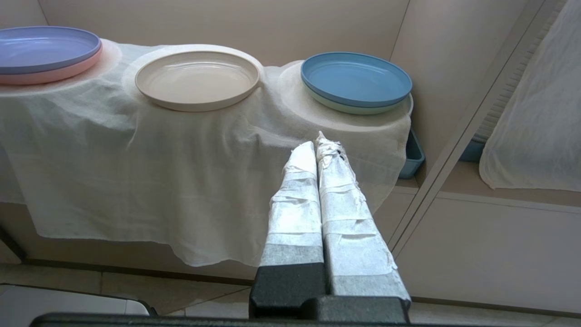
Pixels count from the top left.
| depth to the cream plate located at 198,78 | 50 centimeters |
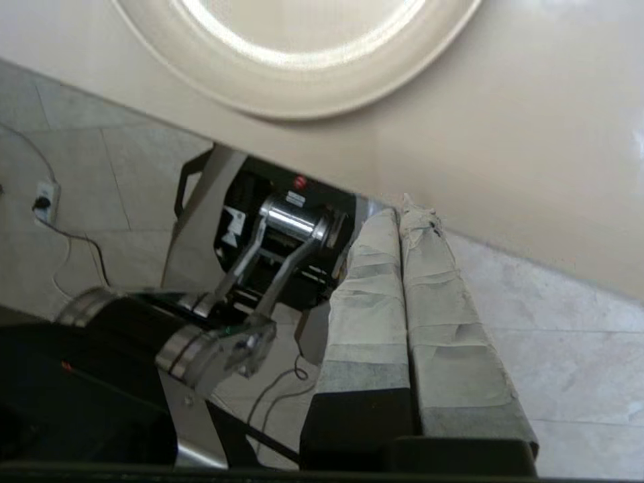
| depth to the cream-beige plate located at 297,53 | 23 centimeters |
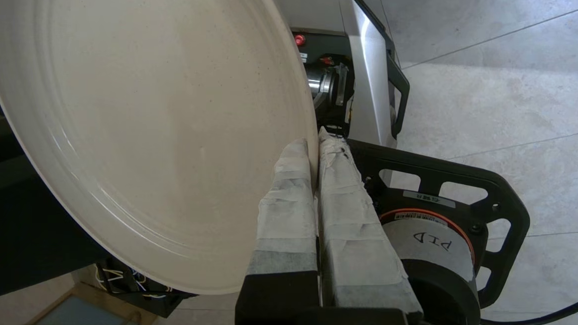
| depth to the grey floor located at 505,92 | 94 centimeters |
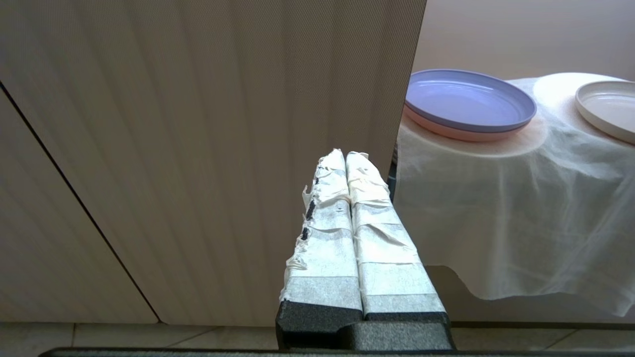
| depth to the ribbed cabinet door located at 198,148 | 36 centimeters |
